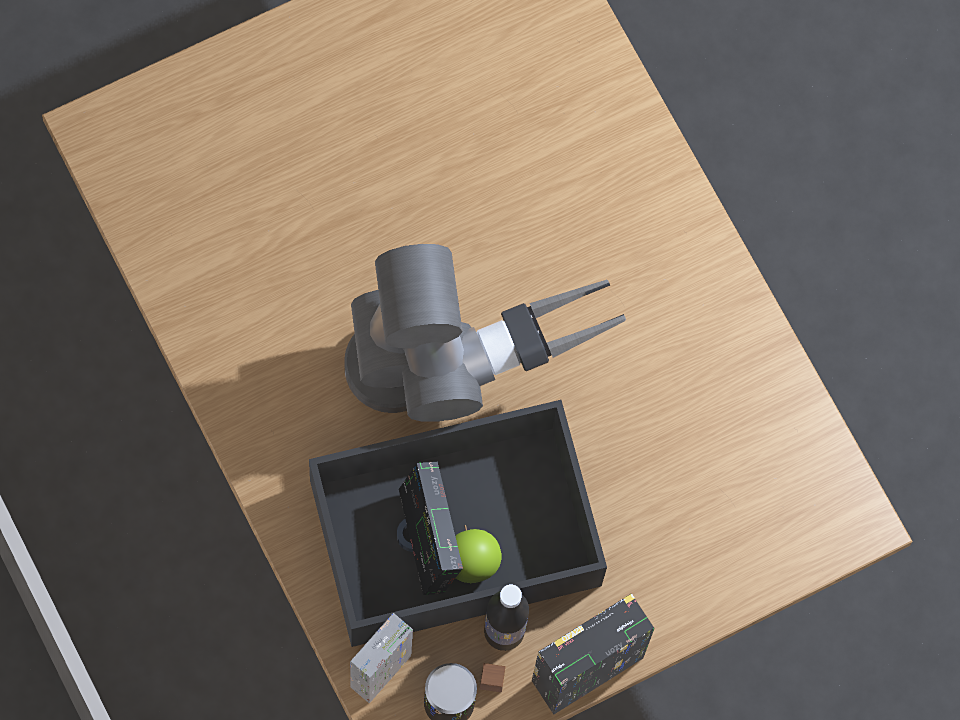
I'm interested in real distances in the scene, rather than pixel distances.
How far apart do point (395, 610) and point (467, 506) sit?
0.191 meters

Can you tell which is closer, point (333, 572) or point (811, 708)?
point (333, 572)

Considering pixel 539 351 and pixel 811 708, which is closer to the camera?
pixel 539 351

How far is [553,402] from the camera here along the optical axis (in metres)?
5.025

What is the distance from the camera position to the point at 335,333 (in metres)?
5.171

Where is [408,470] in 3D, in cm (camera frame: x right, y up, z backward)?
(-10.6, -16.4, -510.9)

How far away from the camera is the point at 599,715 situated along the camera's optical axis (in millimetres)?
5718

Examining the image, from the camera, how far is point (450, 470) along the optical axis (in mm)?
5111

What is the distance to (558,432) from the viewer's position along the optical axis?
5.072 m

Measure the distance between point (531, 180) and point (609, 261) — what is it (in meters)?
0.175

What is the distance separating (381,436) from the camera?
5.126 metres

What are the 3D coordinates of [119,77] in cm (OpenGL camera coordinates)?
(-63.3, 49.6, -602.3)

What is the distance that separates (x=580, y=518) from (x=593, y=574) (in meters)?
0.108

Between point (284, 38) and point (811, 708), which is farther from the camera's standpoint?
point (811, 708)

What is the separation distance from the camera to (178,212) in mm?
5219

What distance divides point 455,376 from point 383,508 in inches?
10.96

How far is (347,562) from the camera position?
5.065 m

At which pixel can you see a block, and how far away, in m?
(492, 677), 4.983 m
